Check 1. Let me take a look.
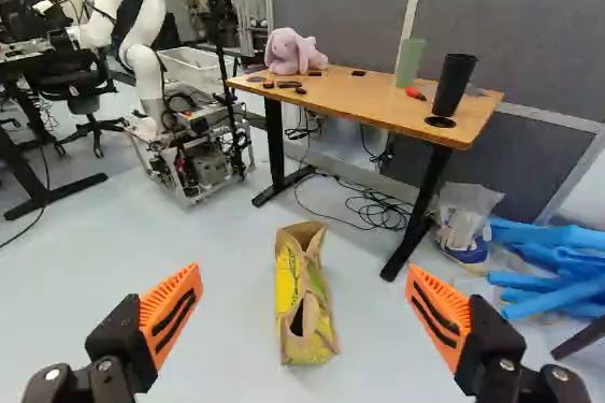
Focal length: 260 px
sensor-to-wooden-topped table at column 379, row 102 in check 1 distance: 93.5 cm.
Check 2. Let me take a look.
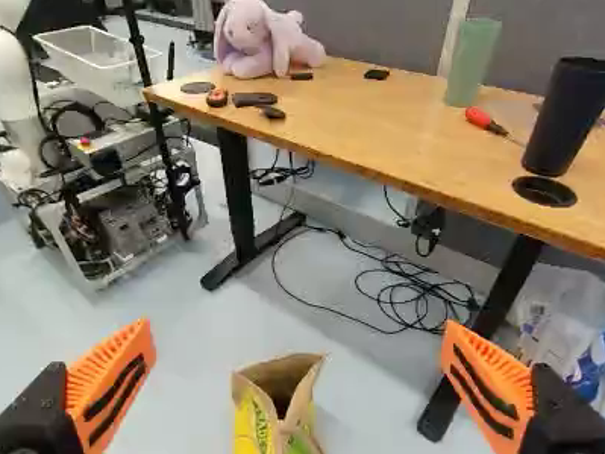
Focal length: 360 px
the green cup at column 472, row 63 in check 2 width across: 8.2 cm.
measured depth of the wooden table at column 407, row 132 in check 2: 73.0 cm.
